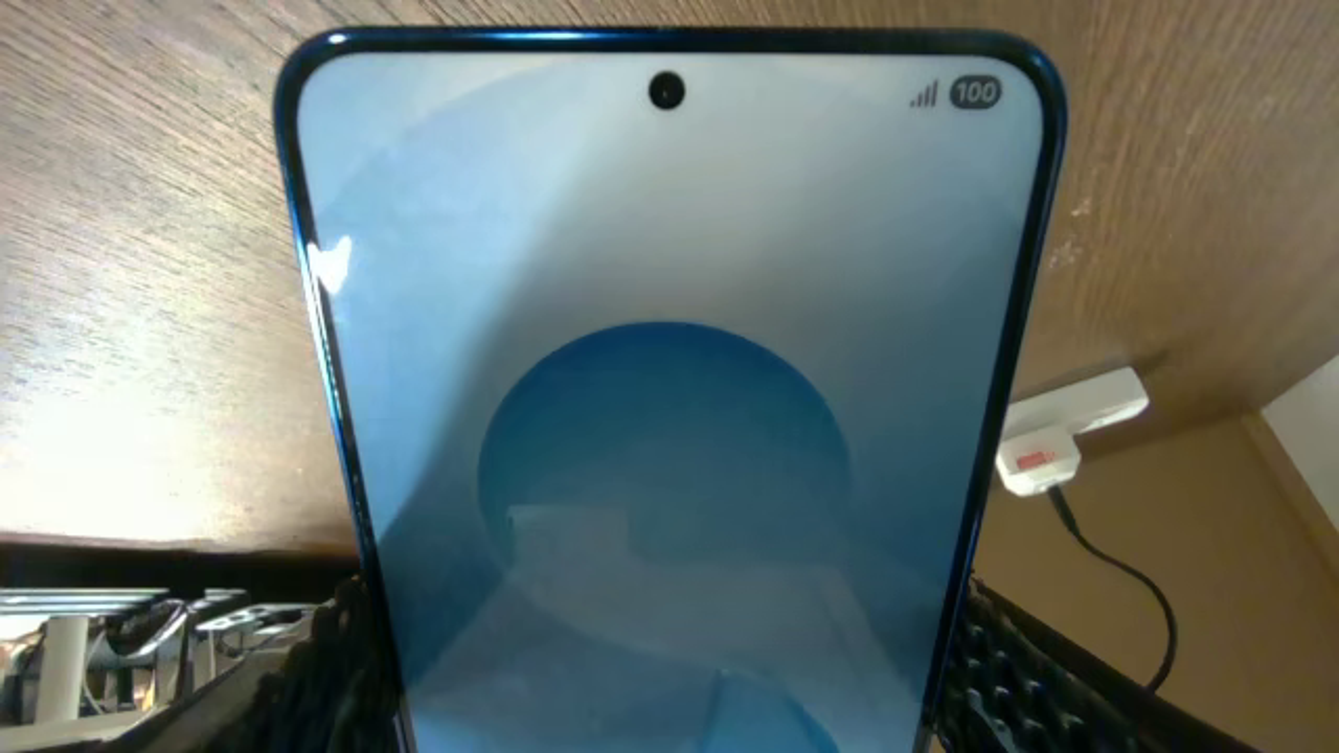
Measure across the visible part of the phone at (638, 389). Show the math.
True size ≈ 7.6 cm
Edges: (327, 388), (1007, 392)
Size in pixels = √((1007 - 327)² + (392 - 388)²) = 680 px
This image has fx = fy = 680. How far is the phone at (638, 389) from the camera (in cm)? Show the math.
Depth = focal length × true size / size in pixels = 680 × 7.6 / 680 = 7.6 cm
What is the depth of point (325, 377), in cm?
7.7
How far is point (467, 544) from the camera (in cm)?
8.4
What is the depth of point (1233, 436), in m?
0.778
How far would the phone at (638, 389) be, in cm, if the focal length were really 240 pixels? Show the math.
Depth = focal length × true size / size in pixels = 240 × 7.6 / 680 = 2.7 cm
